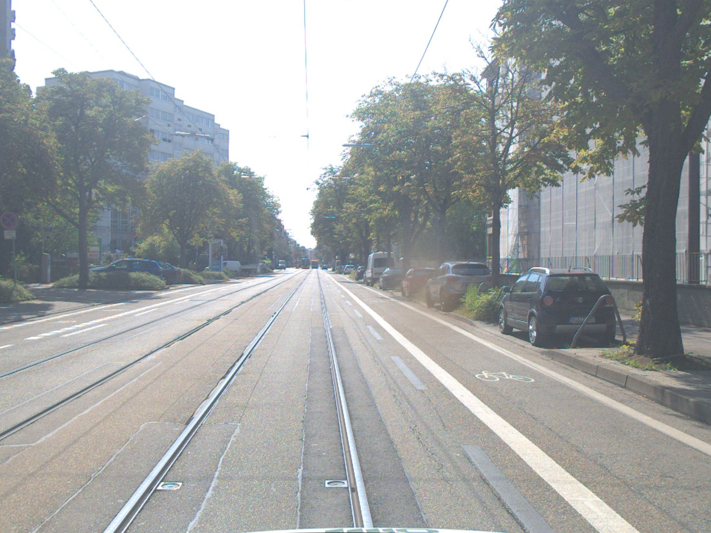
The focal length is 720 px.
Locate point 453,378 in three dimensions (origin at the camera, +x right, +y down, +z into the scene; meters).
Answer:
(1.33, 1.45, 9.74)

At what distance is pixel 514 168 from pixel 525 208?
36280mm

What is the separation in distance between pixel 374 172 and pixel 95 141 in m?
17.0

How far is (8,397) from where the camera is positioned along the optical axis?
792cm

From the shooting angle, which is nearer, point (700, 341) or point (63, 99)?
point (700, 341)

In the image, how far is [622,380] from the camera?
10102 millimetres

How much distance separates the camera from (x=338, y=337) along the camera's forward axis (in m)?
14.6

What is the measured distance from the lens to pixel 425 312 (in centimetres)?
2279

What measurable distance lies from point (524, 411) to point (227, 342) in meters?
7.06

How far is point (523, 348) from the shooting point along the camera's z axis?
13.9m

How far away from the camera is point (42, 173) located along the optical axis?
88.1ft

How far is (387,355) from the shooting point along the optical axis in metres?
11.9

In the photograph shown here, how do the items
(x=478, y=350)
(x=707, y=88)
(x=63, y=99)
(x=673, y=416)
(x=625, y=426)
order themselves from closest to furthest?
(x=625, y=426)
(x=673, y=416)
(x=707, y=88)
(x=478, y=350)
(x=63, y=99)

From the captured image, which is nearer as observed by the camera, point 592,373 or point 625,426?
point 625,426

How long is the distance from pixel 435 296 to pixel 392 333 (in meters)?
8.97

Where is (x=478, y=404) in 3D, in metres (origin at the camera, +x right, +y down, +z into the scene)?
(1.37, 1.47, 8.04)

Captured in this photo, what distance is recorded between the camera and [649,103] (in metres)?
11.0

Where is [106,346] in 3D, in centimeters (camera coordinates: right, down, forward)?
(-446, 137, 1282)

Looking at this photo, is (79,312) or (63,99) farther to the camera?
(63,99)

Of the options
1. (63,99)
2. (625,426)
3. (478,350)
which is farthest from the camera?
(63,99)

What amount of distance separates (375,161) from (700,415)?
30308 mm

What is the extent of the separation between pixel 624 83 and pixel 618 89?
106 centimetres

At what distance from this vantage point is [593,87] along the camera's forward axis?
1217 cm
